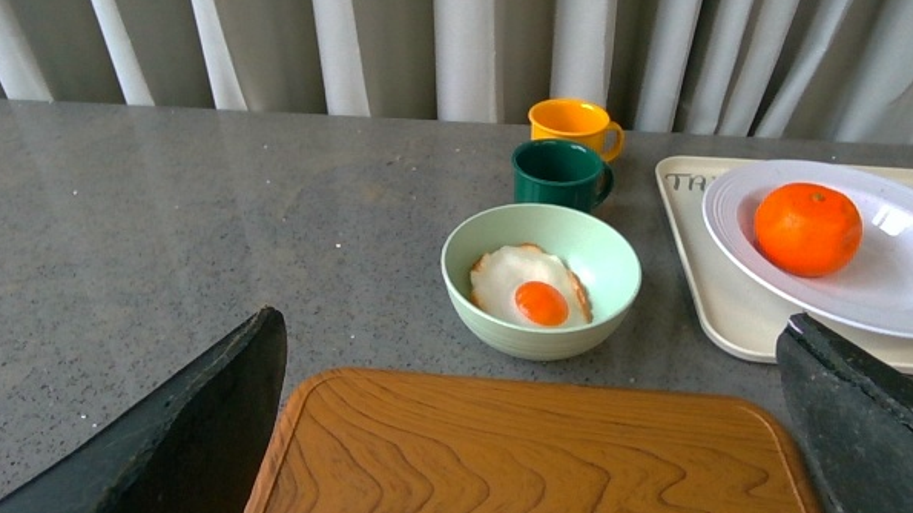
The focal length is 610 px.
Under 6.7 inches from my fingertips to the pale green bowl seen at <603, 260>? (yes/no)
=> No.
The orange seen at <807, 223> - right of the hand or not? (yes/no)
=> Yes.
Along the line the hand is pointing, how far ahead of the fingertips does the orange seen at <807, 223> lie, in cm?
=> Approximately 29.8 centimetres.
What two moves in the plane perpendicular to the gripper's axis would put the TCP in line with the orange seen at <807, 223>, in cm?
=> Right 23.6 centimetres; down 16.6 centimetres.
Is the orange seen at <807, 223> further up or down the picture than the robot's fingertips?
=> Up.
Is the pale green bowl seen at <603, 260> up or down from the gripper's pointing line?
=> Down.
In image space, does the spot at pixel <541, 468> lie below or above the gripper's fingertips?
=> Below.
